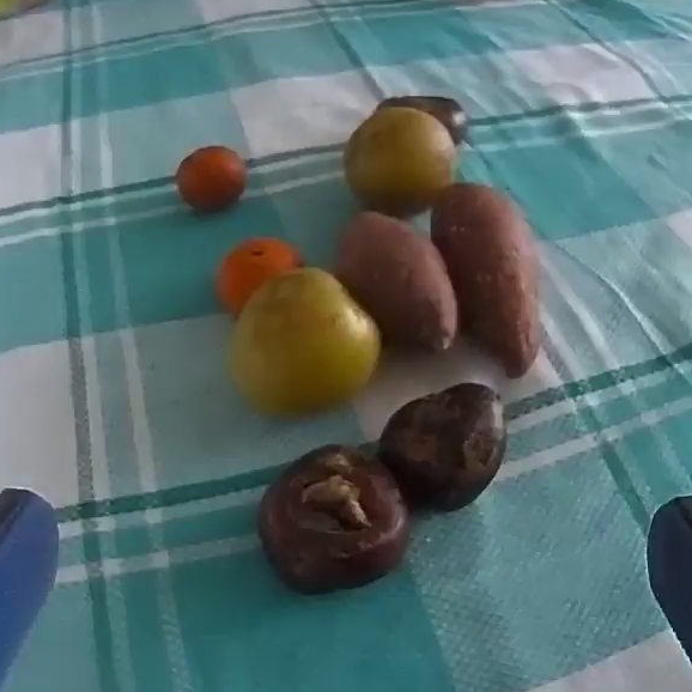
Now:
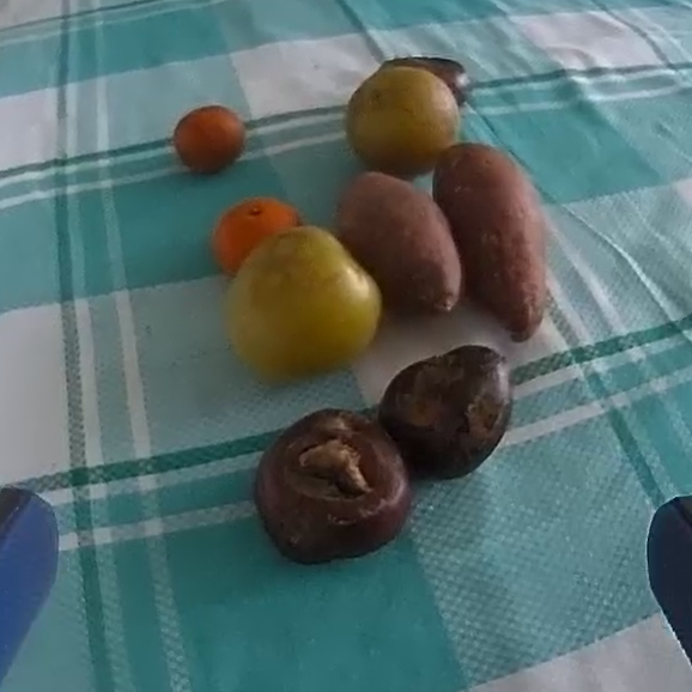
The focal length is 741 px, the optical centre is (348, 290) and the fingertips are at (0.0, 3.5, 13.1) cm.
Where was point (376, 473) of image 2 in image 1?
[375, 507]
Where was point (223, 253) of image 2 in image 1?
[226, 293]
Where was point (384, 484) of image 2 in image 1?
[384, 517]
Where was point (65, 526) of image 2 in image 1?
[74, 557]
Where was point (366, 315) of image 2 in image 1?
[366, 353]
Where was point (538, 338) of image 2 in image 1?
[532, 373]
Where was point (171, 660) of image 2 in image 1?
[178, 687]
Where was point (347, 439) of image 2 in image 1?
[348, 475]
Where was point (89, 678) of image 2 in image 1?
out of view
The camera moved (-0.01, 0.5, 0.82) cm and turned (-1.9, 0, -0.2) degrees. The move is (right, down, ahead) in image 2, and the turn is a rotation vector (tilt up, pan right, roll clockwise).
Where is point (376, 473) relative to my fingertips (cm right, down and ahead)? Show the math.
In image 1: (375, 507)
Lens distortion: small
With the camera's turn undone = (375, 507) rotated by (1.9, 0, 0.2) degrees = (374, 481)
Disparity in y = 481 - 473 = 8 px, too small to triangulate
Depth ≈ 20.3 cm
Right of the camera = (x - centre x) * depth / focal length = (376 - 348) * 20.3 / 741 = 0.8 cm
Down from the camera = (y - centre y) * depth / focal length = (473 - 290) * 20.3 / 741 = 5.0 cm
From the fingertips = (right, down, depth) - fingertips = (0.8, 5.0, 20.3) - (0.0, 3.5, 13.1) = (0.8, 1.5, 7.2) cm
If I closed now, would that point be between the fingertips? no
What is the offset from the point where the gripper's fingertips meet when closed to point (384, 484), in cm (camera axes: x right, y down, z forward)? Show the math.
In image 1: (384, 517)
Lens distortion: small
With the camera's turn undone = (384, 517) rotated by (1.9, 0, 0.2) degrees = (383, 491)
Disparity in y = 491 - 484 = 7 px, too small to triangulate
Depth ≈ 20.1 cm
Right of the camera = (x - centre x) * depth / focal length = (384 - 348) * 20.1 / 741 = 1.0 cm
Down from the camera = (y - centre y) * depth / focal length = (484 - 290) * 20.1 / 741 = 5.3 cm
From the fingertips = (right, down, depth) - fingertips = (1.0, 5.3, 20.1) - (0.0, 3.5, 13.1) = (1.0, 1.8, 7.0) cm
If I closed now, would that point be between the fingertips? no
